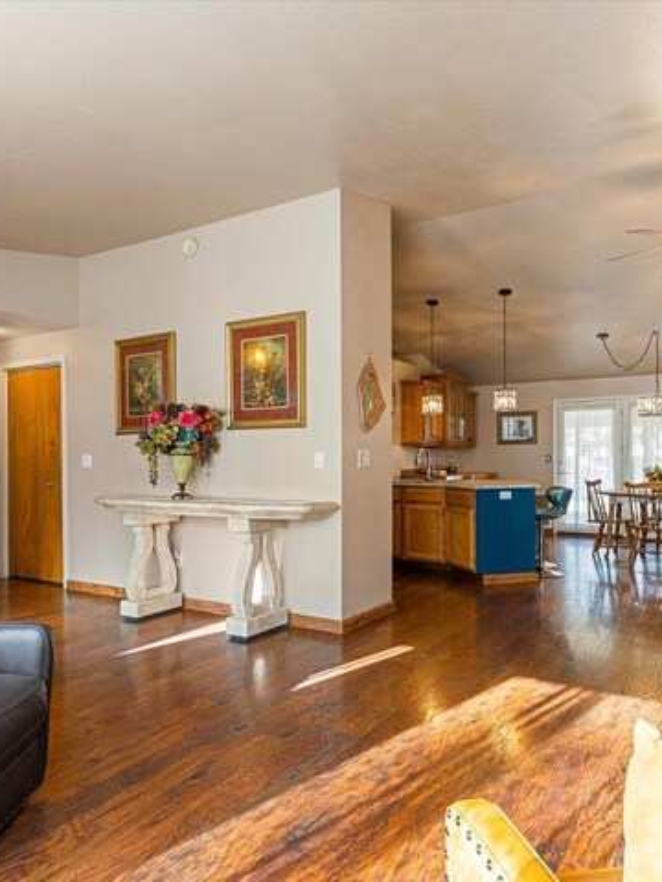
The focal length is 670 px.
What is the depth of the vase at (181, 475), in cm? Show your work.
Edges: (180, 445), (187, 498)
True size ≈ 38.5 cm
Size in pixels = √((187 − 180)² + (498 − 445)²) = 53 px
Depth = focal length × true size / size in pixels = 670 × 38.5 / 53 = 486.7 cm
